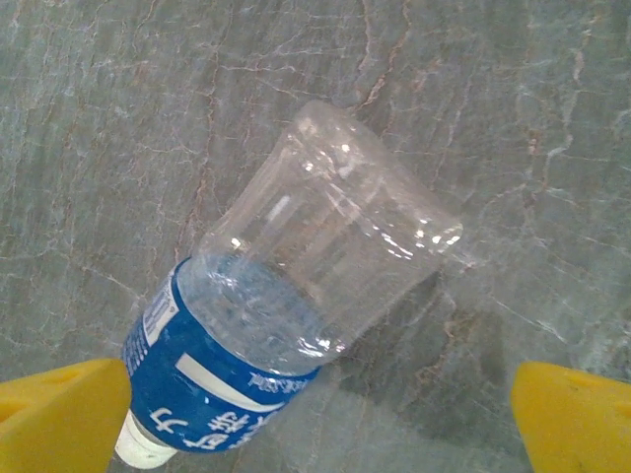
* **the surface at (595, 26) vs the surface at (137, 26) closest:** The surface at (595, 26).
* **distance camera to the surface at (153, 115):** 20.5 centimeters.
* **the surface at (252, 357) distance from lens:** 11.7 centimeters.
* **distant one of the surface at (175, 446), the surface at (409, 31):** The surface at (409, 31).
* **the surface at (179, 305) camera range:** 11.9 centimeters.
